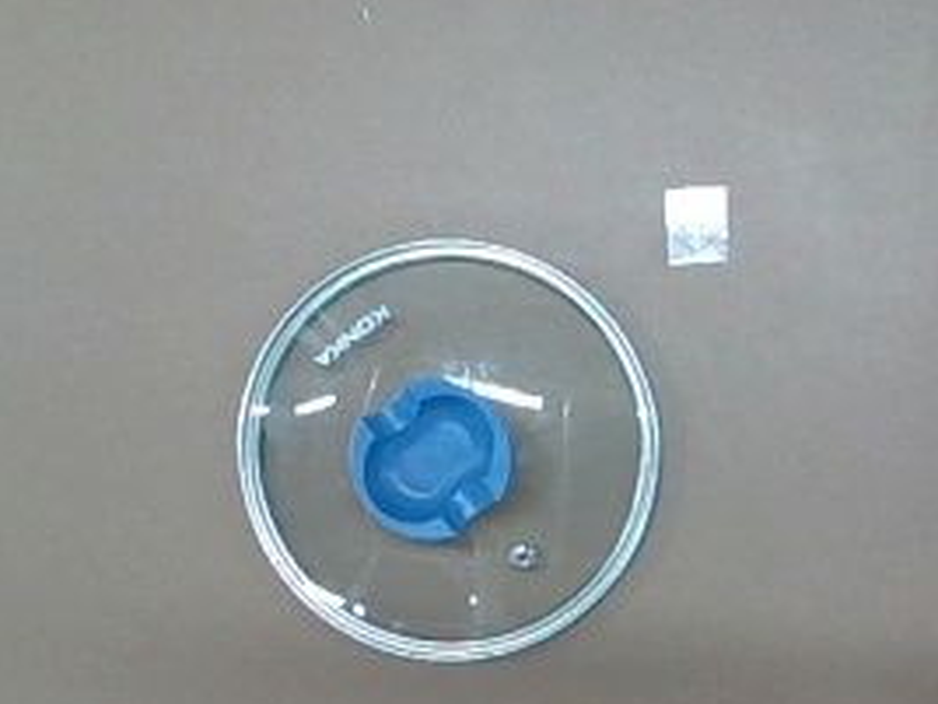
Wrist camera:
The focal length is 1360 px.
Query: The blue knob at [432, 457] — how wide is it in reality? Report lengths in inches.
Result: roughly 2.4 inches
